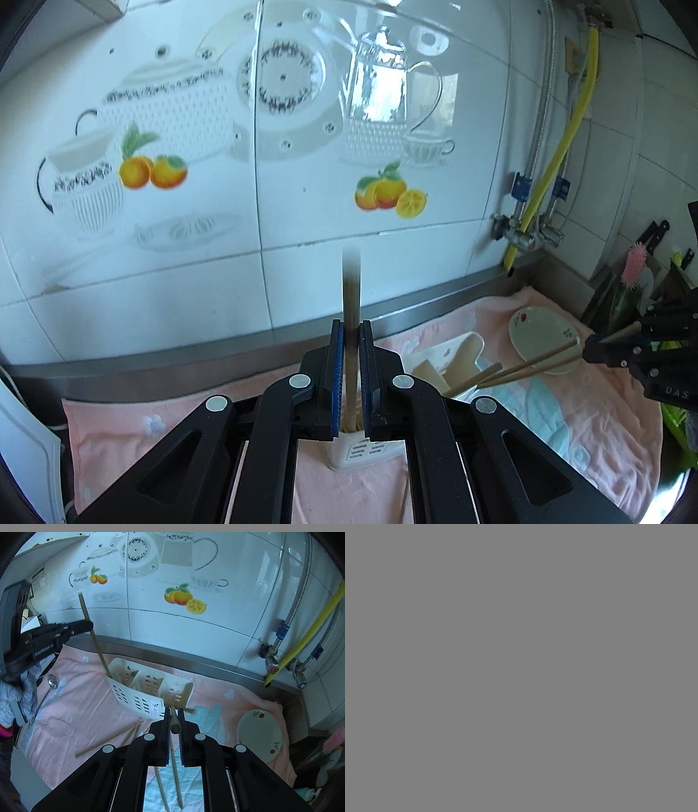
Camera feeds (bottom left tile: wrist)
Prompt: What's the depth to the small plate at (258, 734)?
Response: 33.0 cm

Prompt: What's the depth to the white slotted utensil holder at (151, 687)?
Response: 31.6 cm

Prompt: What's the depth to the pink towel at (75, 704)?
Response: 34.4 cm

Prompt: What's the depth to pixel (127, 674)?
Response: 31.7 cm

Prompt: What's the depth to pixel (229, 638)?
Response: 29.9 cm

